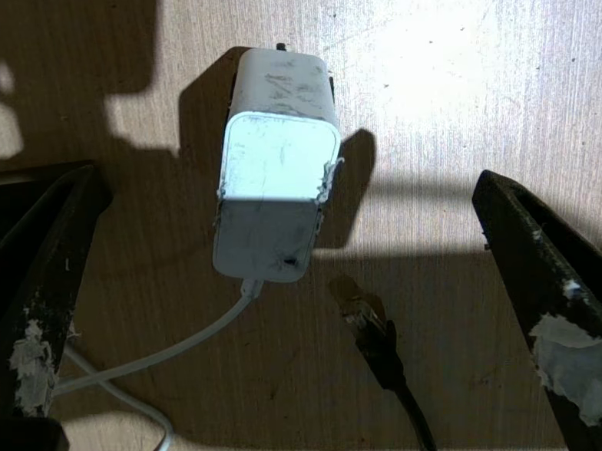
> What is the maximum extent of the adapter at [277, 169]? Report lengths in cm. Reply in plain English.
Probably 7.4 centimetres.
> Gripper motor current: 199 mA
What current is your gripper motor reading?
199 mA
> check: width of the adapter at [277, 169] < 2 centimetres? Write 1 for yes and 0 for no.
0
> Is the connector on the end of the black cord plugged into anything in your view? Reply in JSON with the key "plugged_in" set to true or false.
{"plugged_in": false}
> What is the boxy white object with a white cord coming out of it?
A power adapter.
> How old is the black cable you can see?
Can't tell from the photo.
